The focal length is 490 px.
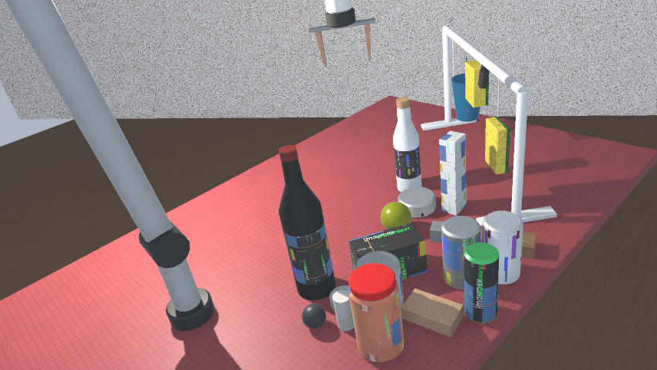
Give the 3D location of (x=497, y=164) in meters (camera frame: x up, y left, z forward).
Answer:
(0.043, -0.356, 1.034)

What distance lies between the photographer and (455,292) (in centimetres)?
88.8

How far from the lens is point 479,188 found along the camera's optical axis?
1.168 meters

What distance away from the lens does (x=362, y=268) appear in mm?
759

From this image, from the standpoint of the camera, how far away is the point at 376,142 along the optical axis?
1.461 metres

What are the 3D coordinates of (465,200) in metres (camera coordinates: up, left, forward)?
(-0.035, -0.308, 1.105)

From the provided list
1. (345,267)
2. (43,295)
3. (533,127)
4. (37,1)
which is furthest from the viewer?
(533,127)

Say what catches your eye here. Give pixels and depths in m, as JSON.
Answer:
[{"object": "ball", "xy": [395, 215], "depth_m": 1.027}, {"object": "sponge", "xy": [472, 85], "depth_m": 1.186}, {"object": "bottle", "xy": [406, 148], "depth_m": 1.134}]

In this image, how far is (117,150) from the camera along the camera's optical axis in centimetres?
72.8

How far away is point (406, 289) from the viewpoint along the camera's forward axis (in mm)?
913

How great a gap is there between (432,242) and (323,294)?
261mm

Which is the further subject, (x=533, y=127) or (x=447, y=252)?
(x=533, y=127)

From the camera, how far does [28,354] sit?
91.5cm

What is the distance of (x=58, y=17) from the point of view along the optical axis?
2.089 feet

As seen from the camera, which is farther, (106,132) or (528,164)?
(528,164)

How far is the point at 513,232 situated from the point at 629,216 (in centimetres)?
180.5

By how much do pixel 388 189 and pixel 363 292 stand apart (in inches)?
21.29

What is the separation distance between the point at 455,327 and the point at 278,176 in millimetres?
708
